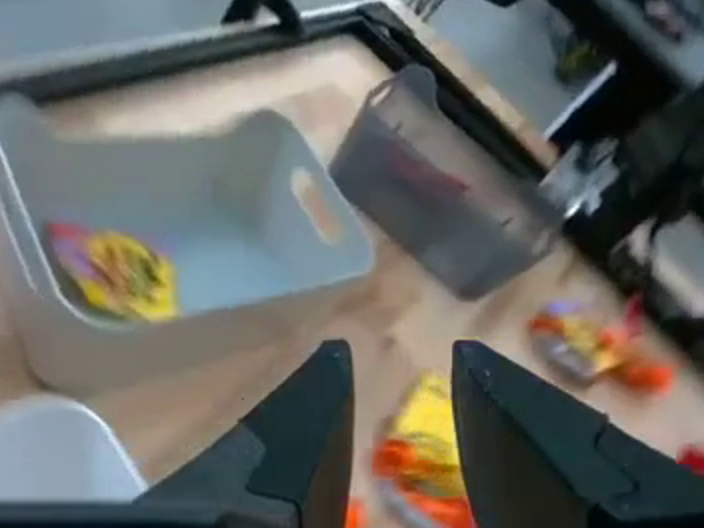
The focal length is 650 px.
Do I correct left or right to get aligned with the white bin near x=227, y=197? Left.
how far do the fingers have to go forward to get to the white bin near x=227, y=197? 14.1 in.
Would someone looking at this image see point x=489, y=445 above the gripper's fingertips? No.
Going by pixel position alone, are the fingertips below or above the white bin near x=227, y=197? Below.
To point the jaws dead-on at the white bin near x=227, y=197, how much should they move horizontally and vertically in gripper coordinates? Left 3.8 in, then down 2.6 in.
